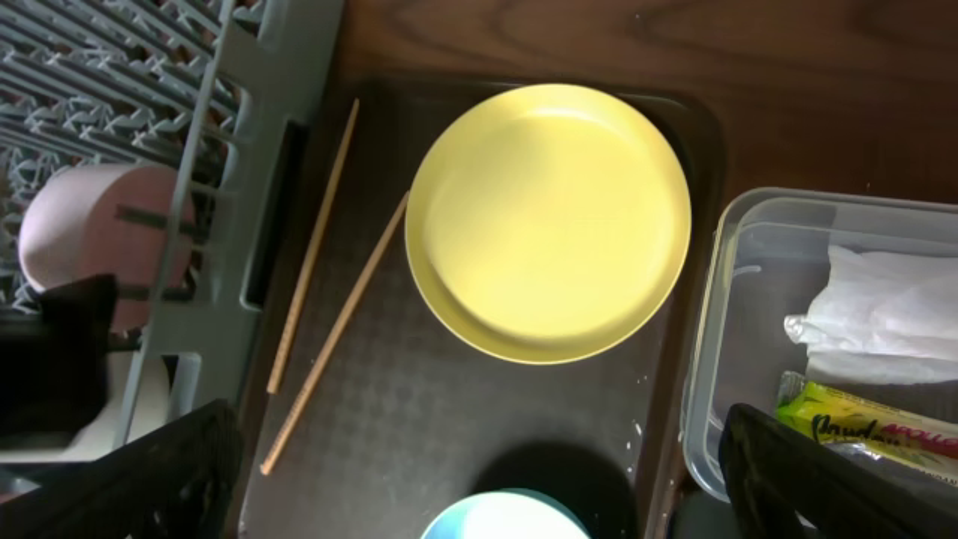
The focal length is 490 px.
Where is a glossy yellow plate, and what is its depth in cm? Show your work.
Position in the image: (550, 214)
Edges: (406, 223), (689, 223)
Size in the image = 689 − 406 = 283 px
Actual size ≈ 18.9 cm
Distance from the camera = focal length × actual size / size in the image = 490 × 18.9 / 283 = 32.7 cm
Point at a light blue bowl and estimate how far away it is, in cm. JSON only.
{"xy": [514, 514], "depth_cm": 30.2}
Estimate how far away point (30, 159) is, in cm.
46.6
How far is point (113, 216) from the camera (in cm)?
30.3
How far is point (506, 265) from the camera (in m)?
0.339
